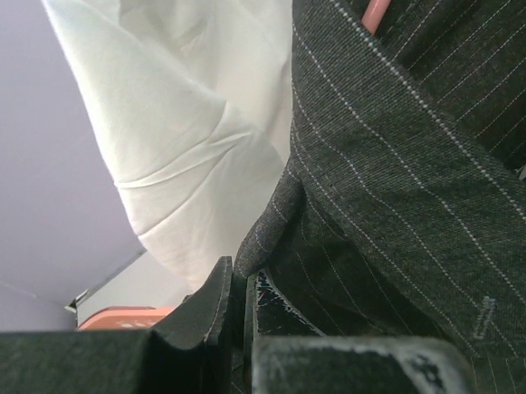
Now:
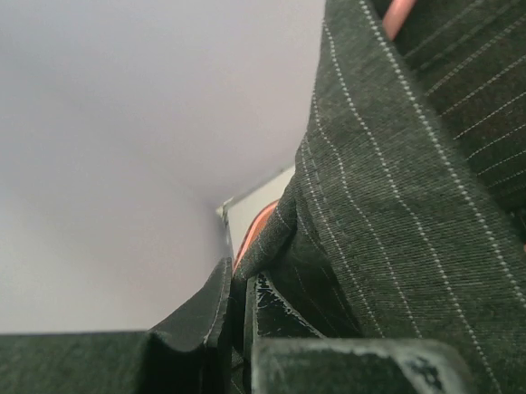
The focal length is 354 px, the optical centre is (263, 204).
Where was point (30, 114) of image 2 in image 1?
out of view
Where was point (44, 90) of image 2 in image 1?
out of view
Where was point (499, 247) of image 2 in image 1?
moved
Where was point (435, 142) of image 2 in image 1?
moved
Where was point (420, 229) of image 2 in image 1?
moved
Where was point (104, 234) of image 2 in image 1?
out of view
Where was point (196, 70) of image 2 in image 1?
[8, 152]
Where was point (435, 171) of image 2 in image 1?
moved
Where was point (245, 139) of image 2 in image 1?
[89, 224]
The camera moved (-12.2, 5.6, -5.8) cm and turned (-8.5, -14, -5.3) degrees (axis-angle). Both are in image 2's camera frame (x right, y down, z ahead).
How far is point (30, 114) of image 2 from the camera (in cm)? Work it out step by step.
In image 1: out of view, so can't triangulate
Estimated depth ≈ 55.6 cm
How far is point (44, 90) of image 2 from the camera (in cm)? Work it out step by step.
In image 1: out of view, so can't triangulate
Estimated depth ≈ 61.6 cm
